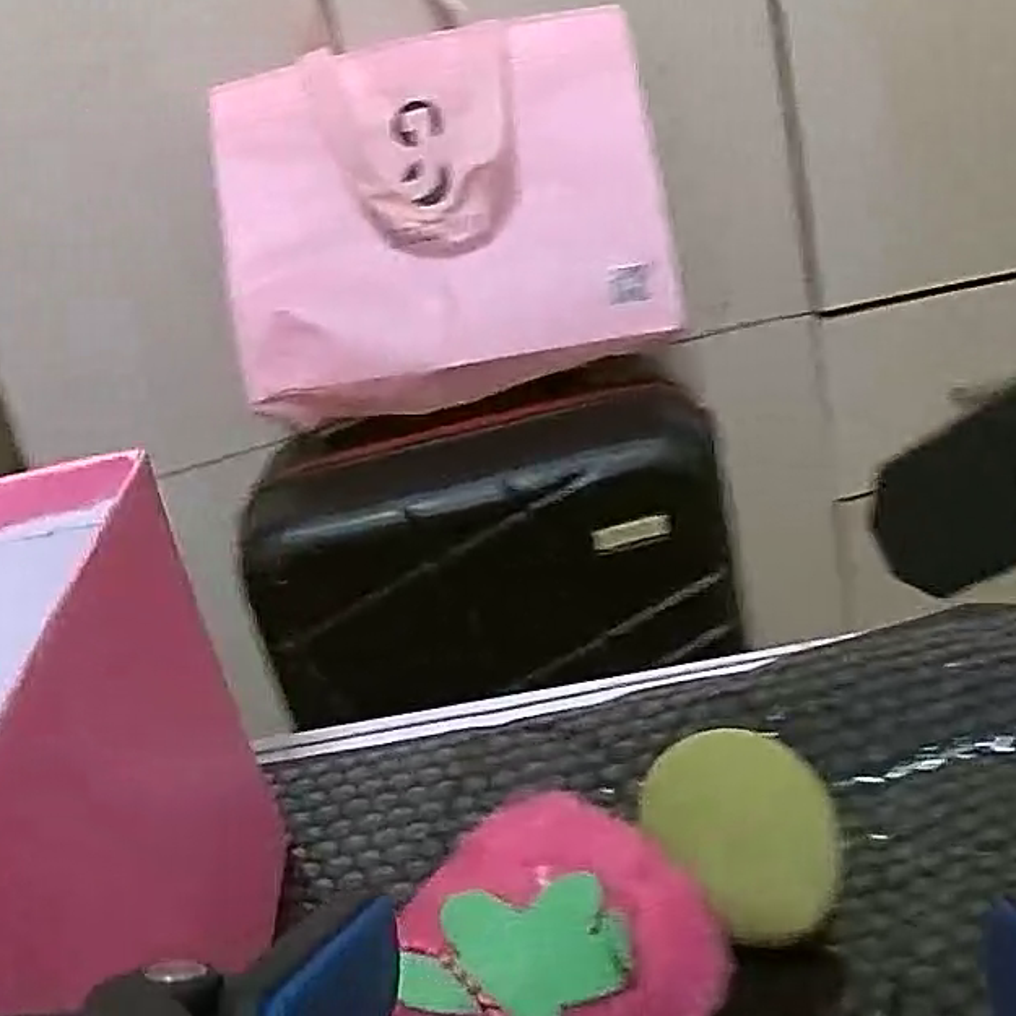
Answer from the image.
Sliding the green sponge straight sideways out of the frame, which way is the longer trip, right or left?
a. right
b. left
b. left
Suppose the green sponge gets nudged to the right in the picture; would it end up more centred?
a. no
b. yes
a. no
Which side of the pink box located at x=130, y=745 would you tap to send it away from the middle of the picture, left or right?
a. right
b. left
a. right
